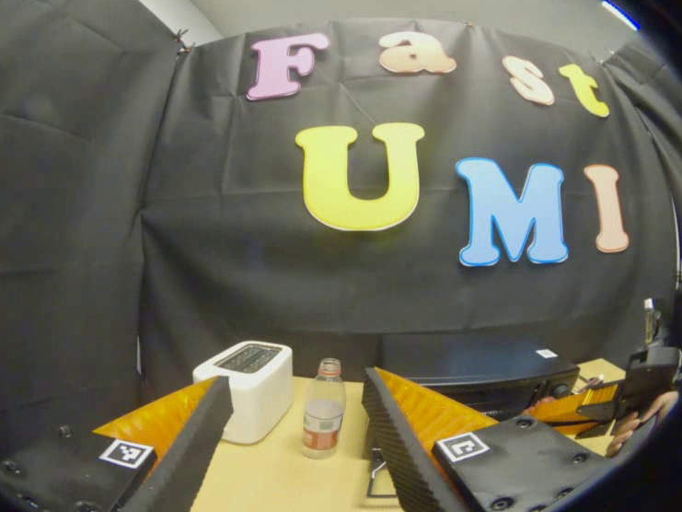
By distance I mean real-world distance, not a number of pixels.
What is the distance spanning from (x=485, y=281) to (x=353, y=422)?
51.1 centimetres

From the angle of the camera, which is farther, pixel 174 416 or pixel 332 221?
pixel 332 221

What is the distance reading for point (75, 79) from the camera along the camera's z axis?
0.408 m

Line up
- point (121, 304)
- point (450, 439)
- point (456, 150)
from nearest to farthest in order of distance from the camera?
point (450, 439)
point (121, 304)
point (456, 150)

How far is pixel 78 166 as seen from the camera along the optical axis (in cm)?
49.2

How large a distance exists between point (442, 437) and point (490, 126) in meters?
0.947

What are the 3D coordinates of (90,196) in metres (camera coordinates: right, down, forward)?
(-0.635, -0.173, 0.539)

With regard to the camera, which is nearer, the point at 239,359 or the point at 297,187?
the point at 239,359

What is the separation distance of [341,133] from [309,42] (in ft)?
1.626

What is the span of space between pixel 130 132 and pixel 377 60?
85.5 centimetres

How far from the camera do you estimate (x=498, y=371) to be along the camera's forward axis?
388 millimetres

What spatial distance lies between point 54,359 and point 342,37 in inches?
56.82

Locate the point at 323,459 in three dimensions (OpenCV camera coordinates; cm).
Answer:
(-0.9, 41.4, 41.1)

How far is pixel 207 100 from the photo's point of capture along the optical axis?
0.818m

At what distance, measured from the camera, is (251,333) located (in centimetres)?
77.3

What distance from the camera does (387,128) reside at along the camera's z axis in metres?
0.770

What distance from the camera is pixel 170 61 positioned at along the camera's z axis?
797 mm

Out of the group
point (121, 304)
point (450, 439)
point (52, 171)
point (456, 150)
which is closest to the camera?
point (450, 439)

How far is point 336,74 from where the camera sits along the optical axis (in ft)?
2.601

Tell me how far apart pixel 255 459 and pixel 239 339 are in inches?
17.04

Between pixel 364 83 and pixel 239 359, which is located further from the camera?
pixel 364 83

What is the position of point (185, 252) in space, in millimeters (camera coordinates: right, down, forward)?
(-454, -8, 778)

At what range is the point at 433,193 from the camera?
0.750 metres
